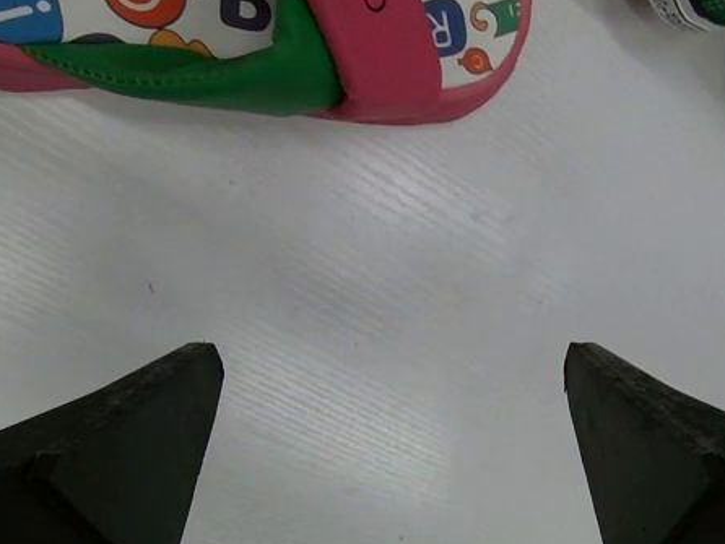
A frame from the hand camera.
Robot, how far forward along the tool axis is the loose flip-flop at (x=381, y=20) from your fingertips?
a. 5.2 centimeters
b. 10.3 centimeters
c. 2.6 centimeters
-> b. 10.3 centimeters
